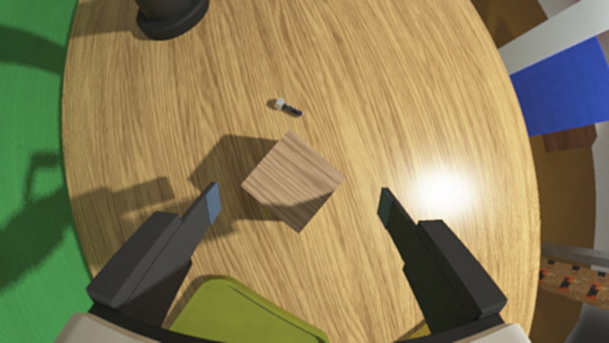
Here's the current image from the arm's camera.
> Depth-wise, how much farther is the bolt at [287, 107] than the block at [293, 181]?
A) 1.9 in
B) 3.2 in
A
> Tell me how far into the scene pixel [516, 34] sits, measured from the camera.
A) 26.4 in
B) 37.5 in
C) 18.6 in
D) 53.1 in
D
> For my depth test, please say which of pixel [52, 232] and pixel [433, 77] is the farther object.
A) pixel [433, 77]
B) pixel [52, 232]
B
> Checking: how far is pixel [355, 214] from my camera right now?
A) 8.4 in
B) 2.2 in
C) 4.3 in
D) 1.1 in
A
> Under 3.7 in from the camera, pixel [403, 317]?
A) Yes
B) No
B
